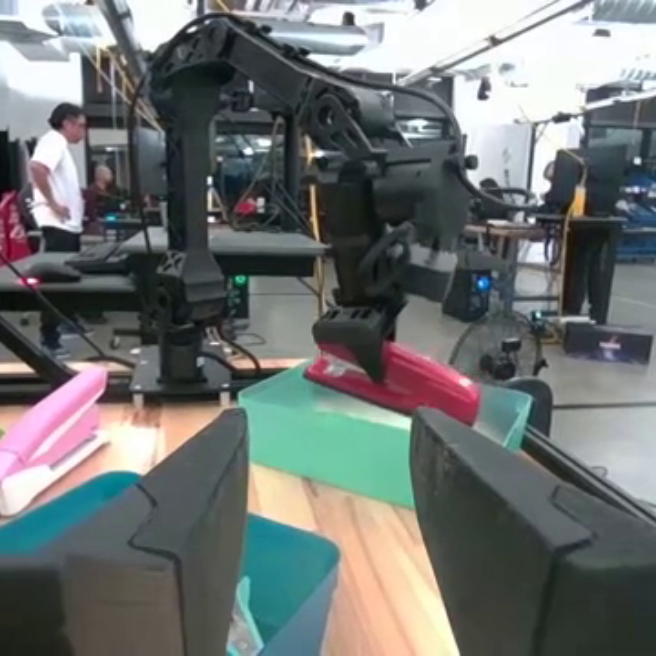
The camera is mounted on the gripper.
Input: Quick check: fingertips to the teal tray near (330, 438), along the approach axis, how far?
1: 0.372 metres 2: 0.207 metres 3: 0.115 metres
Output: 1
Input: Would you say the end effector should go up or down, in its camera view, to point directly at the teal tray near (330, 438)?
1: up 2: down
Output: 2
